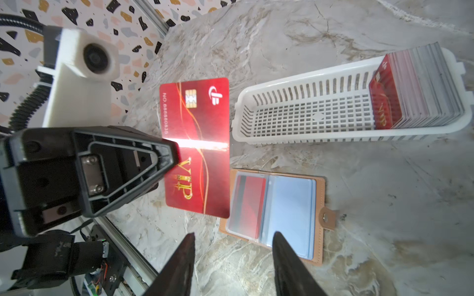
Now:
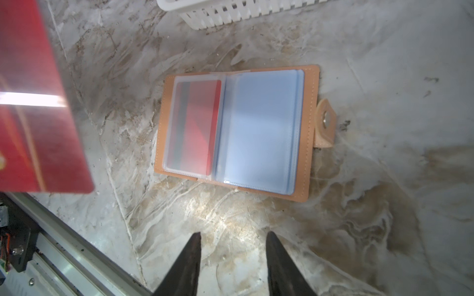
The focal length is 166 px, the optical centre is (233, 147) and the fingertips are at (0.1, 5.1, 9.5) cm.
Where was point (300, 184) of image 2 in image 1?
[316, 253]
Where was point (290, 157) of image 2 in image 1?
[309, 233]
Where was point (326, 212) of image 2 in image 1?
[335, 275]
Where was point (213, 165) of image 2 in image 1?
[260, 232]
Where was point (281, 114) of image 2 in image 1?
[303, 204]
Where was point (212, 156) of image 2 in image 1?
[259, 226]
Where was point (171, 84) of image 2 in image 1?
[234, 175]
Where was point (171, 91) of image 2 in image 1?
[234, 179]
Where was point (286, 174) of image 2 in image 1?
[307, 244]
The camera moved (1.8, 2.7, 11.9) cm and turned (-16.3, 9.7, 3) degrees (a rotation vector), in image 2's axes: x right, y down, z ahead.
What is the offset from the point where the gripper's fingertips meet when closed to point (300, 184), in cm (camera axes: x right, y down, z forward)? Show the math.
Same point in image 1: (316, 253)
Lens distortion: small, but non-square pixels can throw off triangulation
Estimated depth ~ 13.2 cm
Right of the camera = (x - centre x) * depth / focal length = (300 - 233) * 13.2 / 166 = 5.3 cm
Down from the camera = (y - centre y) * depth / focal length = (184 - 147) * 13.2 / 166 = 2.9 cm
From the fingertips = (right, down, depth) - fingertips = (5.3, 2.9, 13.2) - (0.1, 5.1, 9.5) = (5.2, -2.2, 3.7) cm
Between the fingers? no
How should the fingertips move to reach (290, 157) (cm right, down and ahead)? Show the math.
Same point in image 1: (309, 233)
Lens distortion: small, but non-square pixels can throw off triangulation
Estimated depth ~ 13.4 cm
Right of the camera = (x - centre x) * depth / focal length = (290 - 233) * 13.4 / 166 = 4.6 cm
Down from the camera = (y - centre y) * depth / focal length = (157 - 147) * 13.4 / 166 = 0.8 cm
From the fingertips = (right, down, depth) - fingertips = (4.6, 0.8, 13.4) - (0.1, 5.1, 9.5) = (4.5, -4.3, 3.9) cm
Between the fingers? no
